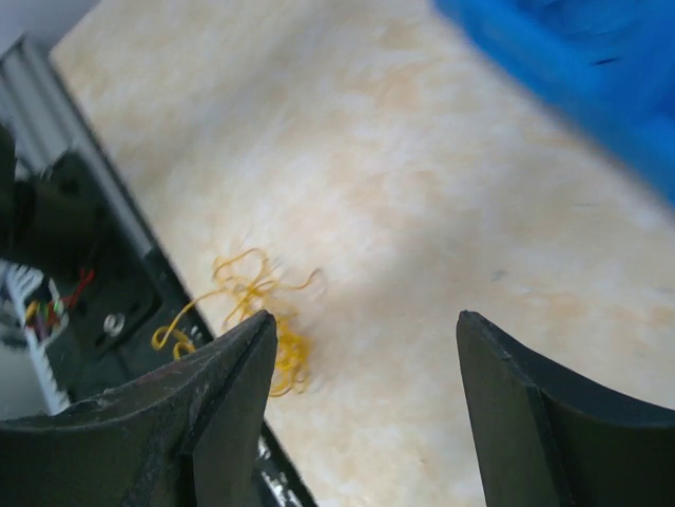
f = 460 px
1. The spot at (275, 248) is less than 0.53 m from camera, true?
Yes
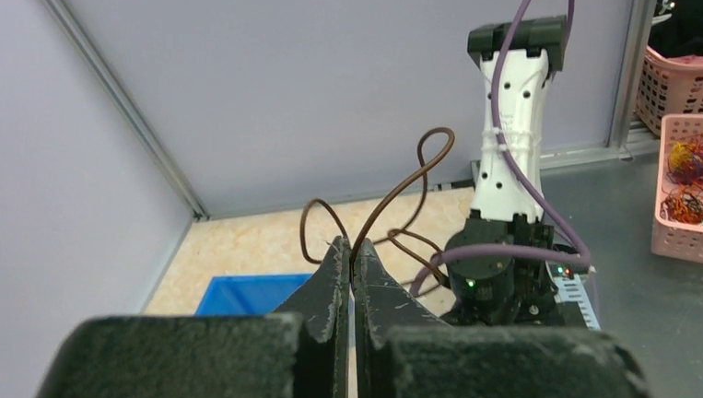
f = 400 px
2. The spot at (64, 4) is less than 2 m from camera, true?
Yes
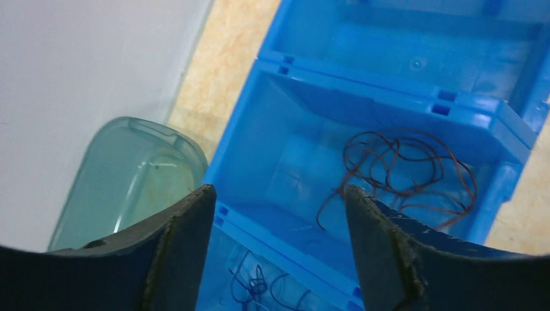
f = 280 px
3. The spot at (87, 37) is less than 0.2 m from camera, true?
No
